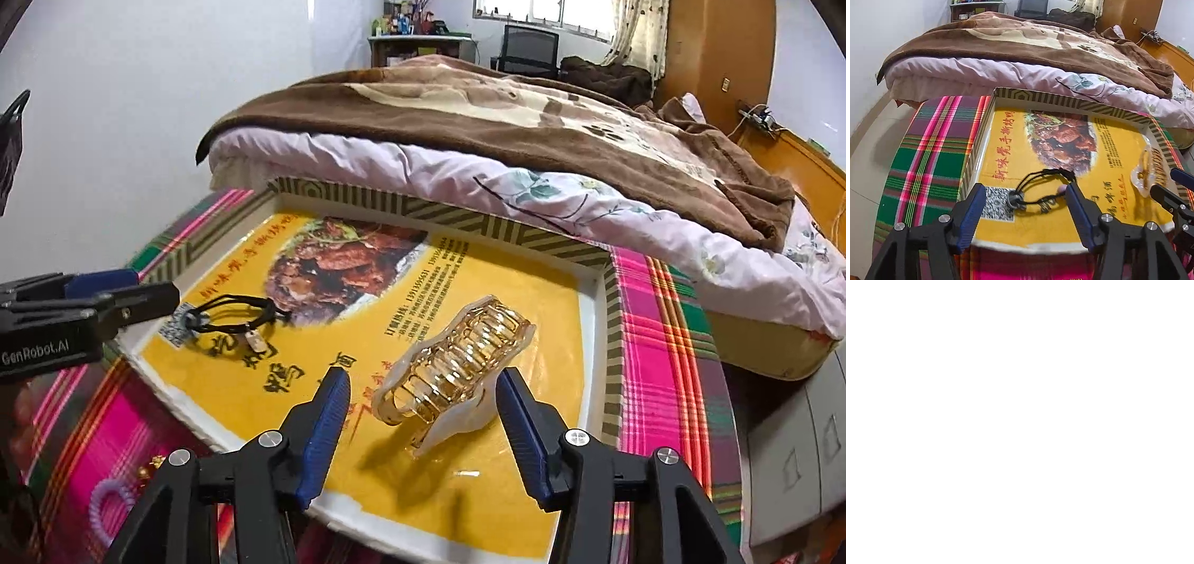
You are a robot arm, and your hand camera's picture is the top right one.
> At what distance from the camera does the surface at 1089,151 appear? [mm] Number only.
227
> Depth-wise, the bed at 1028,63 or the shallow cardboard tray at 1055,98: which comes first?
shallow cardboard tray
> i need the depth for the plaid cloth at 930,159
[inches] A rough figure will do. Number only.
8
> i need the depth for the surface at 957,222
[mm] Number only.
72
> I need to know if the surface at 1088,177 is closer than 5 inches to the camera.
no
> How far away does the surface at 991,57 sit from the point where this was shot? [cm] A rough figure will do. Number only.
53
